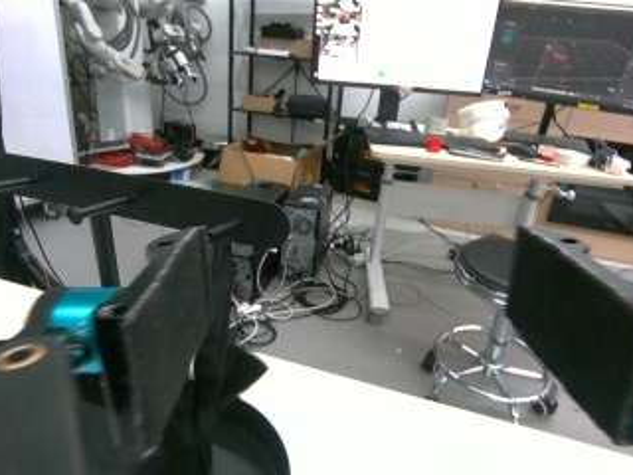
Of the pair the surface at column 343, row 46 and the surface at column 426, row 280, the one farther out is the surface at column 426, row 280.
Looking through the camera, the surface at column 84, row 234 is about 208cm away.
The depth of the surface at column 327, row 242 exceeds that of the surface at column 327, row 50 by 42cm.
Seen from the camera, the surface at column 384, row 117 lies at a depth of 166cm.
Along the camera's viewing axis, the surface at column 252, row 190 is 171cm out.
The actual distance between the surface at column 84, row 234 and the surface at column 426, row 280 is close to 164cm.
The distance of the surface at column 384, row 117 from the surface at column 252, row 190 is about 59cm.
